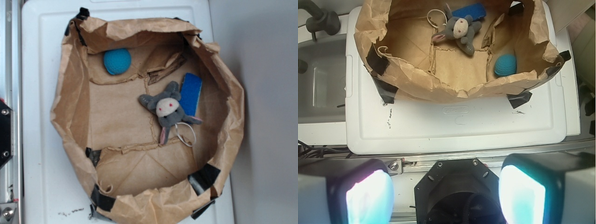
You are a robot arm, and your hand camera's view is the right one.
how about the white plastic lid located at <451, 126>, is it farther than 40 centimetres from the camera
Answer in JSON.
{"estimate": false}
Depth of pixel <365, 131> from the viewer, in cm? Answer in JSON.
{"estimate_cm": 27.8}
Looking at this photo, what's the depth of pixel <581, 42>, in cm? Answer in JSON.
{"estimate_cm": 35.4}
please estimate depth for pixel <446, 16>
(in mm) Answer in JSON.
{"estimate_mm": 263}
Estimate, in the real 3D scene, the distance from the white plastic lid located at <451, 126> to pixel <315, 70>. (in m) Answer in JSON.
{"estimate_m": 0.354}
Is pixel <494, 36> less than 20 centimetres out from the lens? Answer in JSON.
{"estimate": false}
